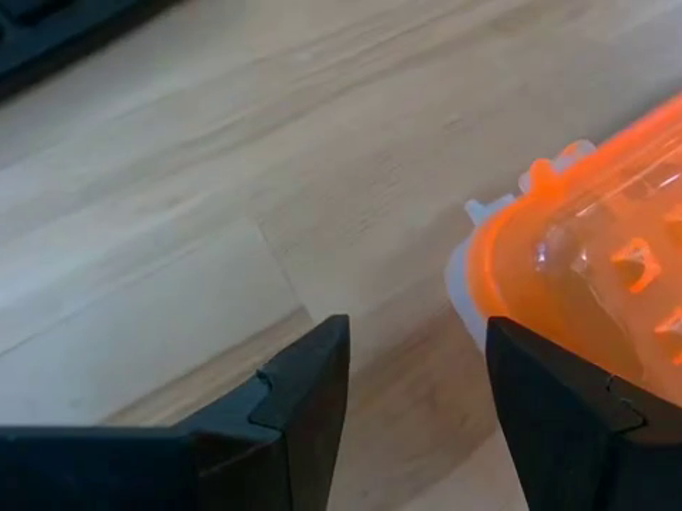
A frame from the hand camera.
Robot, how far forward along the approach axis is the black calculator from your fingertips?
About 3.6 cm
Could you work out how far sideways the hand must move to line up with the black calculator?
11.2 cm left
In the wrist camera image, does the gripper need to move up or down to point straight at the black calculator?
Up
